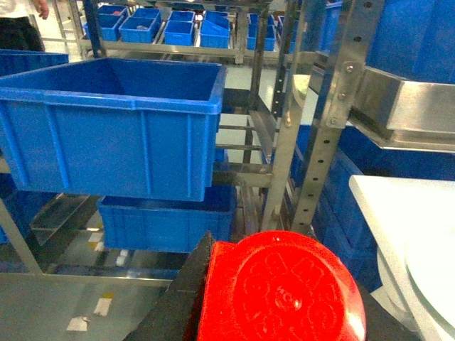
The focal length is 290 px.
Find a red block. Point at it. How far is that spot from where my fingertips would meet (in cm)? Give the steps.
Where the fingertips would meet: at (258, 241), depth ≈ 10.1 cm
Red block: at (281, 291), depth ≈ 6.3 cm
Ahead = object depth − fingertip depth = 6.3 − 10.1 = -3.8 cm
Right of the fingertips ≈ 0.2 cm
Down from the fingertips ≈ 0.3 cm
Straight-line distance = √(ahead² + right² + down²) = √((-3.8)² + 0.2² + 0.3²) = 3.8 cm
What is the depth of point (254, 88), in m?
1.175
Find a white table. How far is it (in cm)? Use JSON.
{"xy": [405, 214], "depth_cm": 44.3}
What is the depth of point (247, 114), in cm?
116.4
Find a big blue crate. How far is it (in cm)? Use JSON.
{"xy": [117, 124], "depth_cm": 40.2}
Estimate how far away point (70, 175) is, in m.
0.447
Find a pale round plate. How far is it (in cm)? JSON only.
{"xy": [430, 270], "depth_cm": 35.3}
